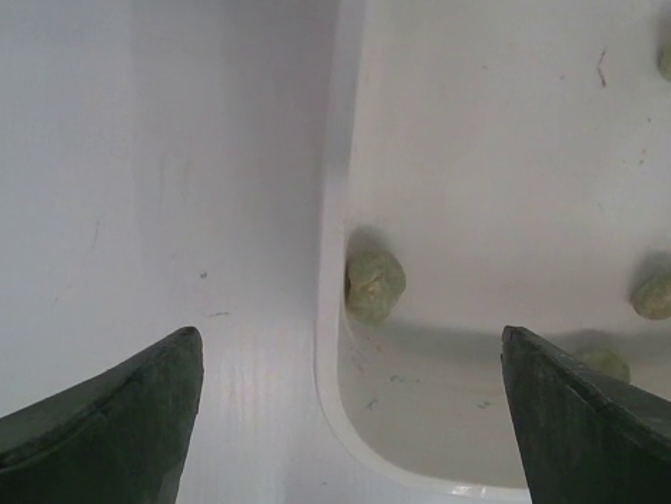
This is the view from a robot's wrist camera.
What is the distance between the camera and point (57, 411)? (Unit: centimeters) Looking through the camera, point (57, 411) is about 9.2 centimeters away.
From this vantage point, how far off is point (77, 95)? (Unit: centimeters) The estimated depth of point (77, 95) from the camera is 24.7 centimeters.
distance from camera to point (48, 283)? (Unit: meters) From the lens, point (48, 283) is about 0.266 meters away.
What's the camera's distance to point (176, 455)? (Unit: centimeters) The range from the camera to point (176, 455) is 12.8 centimeters.
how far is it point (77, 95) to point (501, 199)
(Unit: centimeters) The segment joining point (77, 95) and point (501, 199) has a length of 20.3 centimeters.
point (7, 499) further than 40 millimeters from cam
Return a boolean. true
